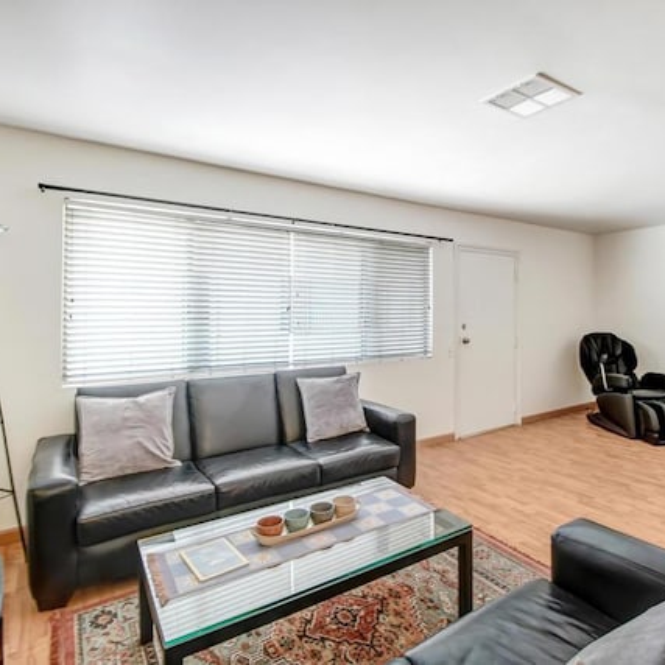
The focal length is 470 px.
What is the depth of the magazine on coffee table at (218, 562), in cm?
173.6
